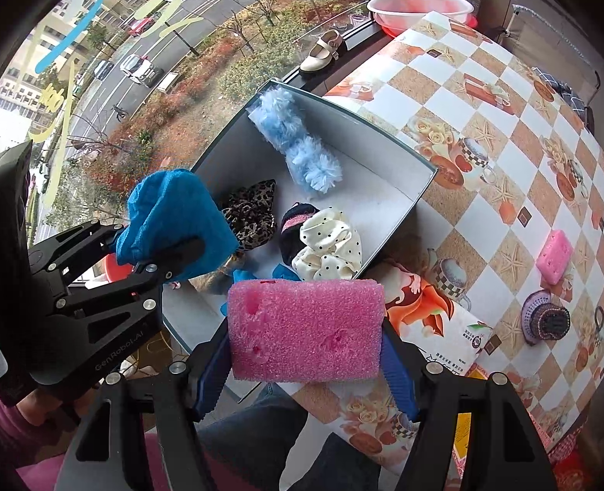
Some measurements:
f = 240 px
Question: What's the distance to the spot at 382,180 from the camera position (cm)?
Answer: Approximately 27.6 cm

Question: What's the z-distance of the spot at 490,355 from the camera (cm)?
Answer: Approximately 21.4 cm

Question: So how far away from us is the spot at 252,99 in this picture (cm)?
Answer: Approximately 22.6 cm

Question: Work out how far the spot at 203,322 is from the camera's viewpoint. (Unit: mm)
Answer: Approximately 278 mm

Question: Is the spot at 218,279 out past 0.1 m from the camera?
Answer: Yes

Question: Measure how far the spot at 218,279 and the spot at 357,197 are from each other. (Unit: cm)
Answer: Approximately 20.0 cm

